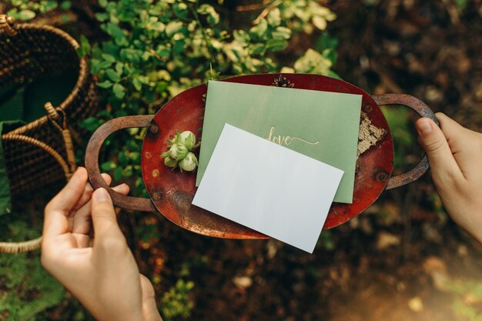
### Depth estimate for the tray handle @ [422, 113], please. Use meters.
I'd estimate 0.479 m.

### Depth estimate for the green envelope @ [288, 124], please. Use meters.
I'd estimate 0.477 m.

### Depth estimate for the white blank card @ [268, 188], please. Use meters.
I'd estimate 0.474 m.

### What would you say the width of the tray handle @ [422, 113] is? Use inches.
My estimate is 3.7 in.

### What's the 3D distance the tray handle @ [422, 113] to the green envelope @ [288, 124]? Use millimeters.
roughly 144 mm

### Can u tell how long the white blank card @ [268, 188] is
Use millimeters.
Roughly 136 mm.

